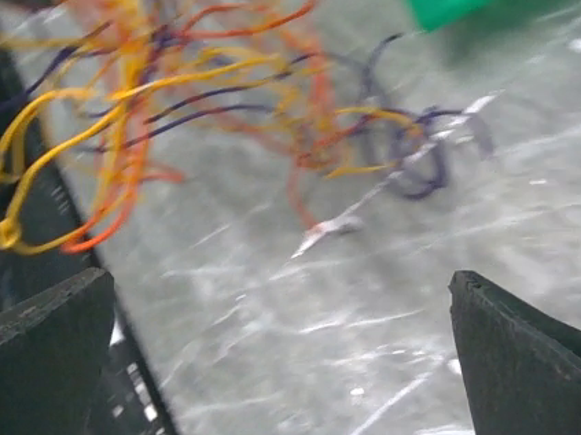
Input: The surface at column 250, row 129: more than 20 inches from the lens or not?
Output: no
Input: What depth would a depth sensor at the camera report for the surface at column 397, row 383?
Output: 9.9 inches
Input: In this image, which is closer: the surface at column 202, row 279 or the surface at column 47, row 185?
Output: the surface at column 202, row 279
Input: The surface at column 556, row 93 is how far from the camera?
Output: 9.6 inches
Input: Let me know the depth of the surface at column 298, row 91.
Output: 12.0 inches
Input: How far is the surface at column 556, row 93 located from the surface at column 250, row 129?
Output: 5.8 inches
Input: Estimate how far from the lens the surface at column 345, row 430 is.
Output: 10.1 inches
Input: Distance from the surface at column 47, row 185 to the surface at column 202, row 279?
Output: 5.4 inches
